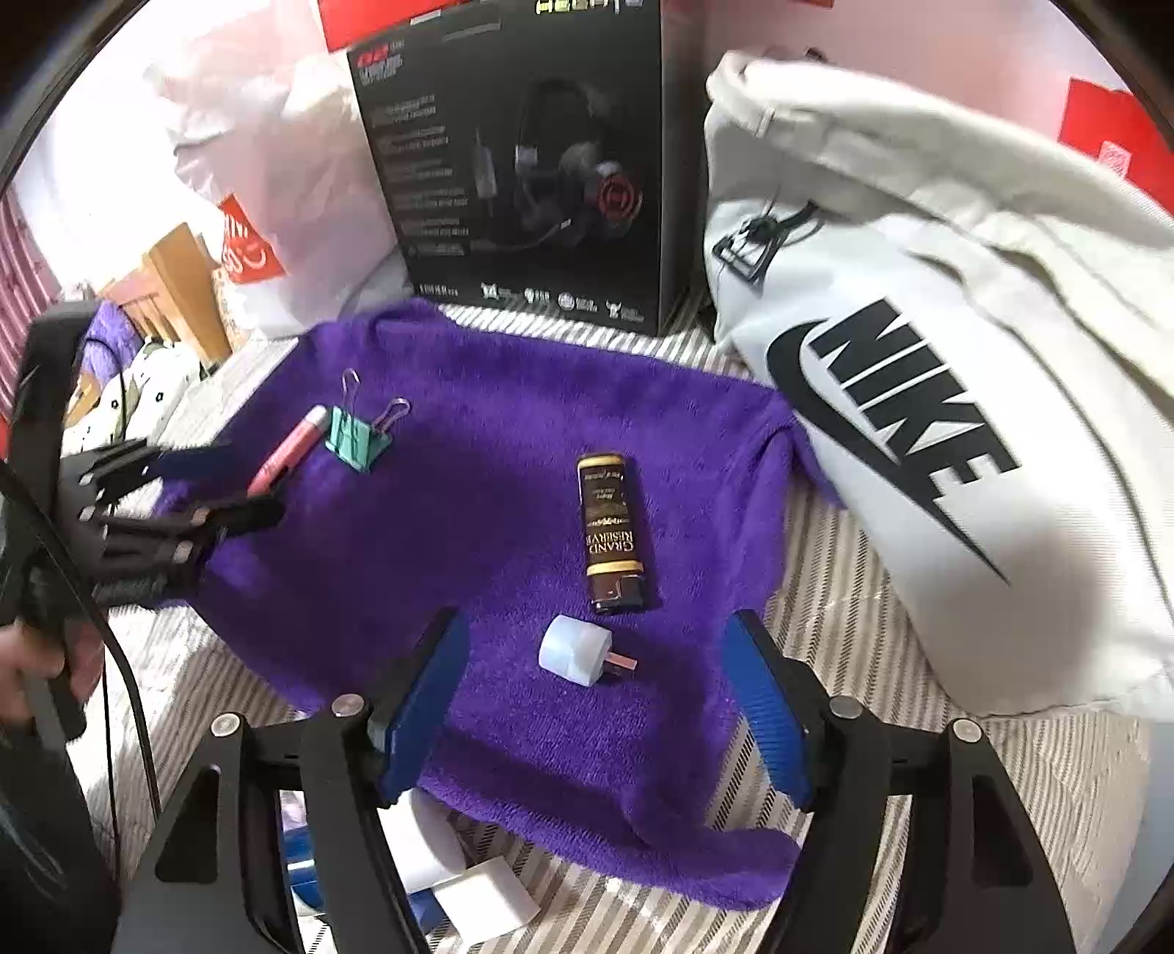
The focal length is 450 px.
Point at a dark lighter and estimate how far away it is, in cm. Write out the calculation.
Position in the image: (610, 543)
Opposite edges: (583, 537), (635, 530)
Size in pixels = sqrt((635 - 583)^2 + (537 - 530)^2) = 52 px
Actual size ≈ 2.2 cm
Distance = focal length * actual size / size in pixels = 450 * 2.2 / 52 = 19.0 cm
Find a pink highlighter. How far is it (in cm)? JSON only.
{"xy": [287, 450], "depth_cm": 23.6}
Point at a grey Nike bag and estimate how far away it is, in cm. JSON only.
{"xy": [938, 410], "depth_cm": 12.2}
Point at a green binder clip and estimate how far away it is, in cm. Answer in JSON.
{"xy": [358, 438], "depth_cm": 22.9}
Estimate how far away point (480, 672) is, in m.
0.17
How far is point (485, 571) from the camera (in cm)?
19.8
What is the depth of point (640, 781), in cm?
14.3
